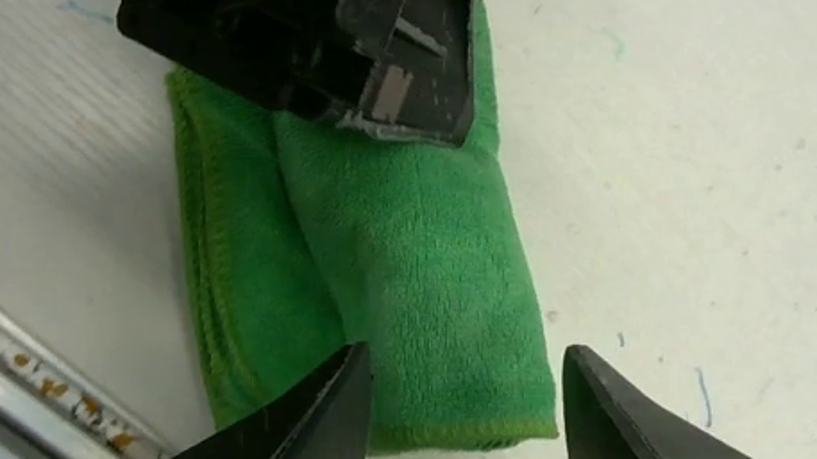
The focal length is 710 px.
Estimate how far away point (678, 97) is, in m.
0.303
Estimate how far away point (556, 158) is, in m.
0.274
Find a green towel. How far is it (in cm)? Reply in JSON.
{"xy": [328, 236], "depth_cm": 18.6}
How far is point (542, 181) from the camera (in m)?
0.270
